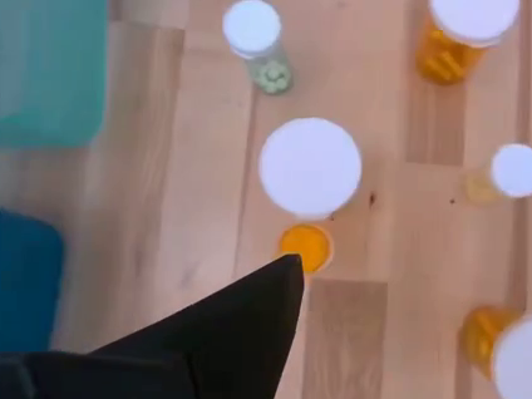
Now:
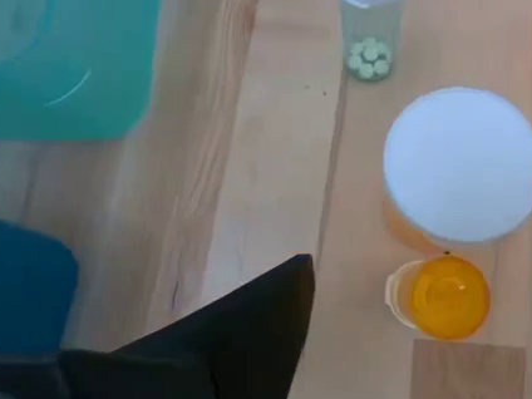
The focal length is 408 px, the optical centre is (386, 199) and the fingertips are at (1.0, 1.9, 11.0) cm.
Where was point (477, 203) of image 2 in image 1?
[318, 193]
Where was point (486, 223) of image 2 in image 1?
[323, 205]
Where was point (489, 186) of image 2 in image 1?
[326, 182]
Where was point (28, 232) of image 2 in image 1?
[22, 218]
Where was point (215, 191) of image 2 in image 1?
[161, 182]
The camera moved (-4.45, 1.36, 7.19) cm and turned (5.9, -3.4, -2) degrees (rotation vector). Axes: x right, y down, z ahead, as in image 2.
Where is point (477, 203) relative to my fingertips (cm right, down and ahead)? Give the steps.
Match in image 1: (318, 193)
Lens distortion: small
Without the rotation = (318, 193) rotated by (-5.9, 3.4, 2) degrees = (342, 233)
Disparity in x = 342 − 477 = -135 px
Pixels from centre = 342 − 386 = -44 px
Depth = (focal length × move right − pixels from centre × move ahead) / disparity = (408 × (-4.45) − (-44) × 7.19) / (-135) = (-1815.6 − (-316.36)) / (-135) = -1499.24 / (-135) = 11.1 cm
Right of the camera = (x − centre x) × depth / focal length = (477 − 386) × 11.1 / 408 = 2.5 cm
Down from the camera = (y − centre y) × depth / focal length = (203 − 199) × 11.1 / 408 = 0.1 cm
Offset = (right, down, depth) − fingertips = (2.5, 0.1, 11.1) − (1.0, 1.9, 11.0) = (1.5, -1.8, 0.1) cm
Between the fingers? maybe
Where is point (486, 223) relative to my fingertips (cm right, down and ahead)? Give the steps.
Match in image 1: (323, 205)
Lens distortion: small
Without the rotation = (323, 205) rotated by (-5.9, 3.4, 2) degrees = (346, 245)
Disparity in x = 346 − 486 = -140 px
Pixels from centre = 346 − 386 = -40 px
Depth = (focal length × move right − pixels from centre × move ahead) / disparity = (408 × (-4.45) − (-40) × 7.19) / (-140) = (-1815.6 − (-287.6)) / (-140) = -1528 / (-140) = 10.9 cm
Right of the camera = (x − centre x) × depth / focal length = (486 − 386) × 10.9 / 408 = 2.7 cm
Down from the camera = (y − centre y) × depth / focal length = (223 − 199) × 10.9 / 408 = 0.6 cm
Offset = (right, down, depth) − fingertips = (2.7, 0.6, 10.9) − (1.0, 1.9, 11.0) = (1.7, -1.3, -0.1) cm
Between the fingers? maybe
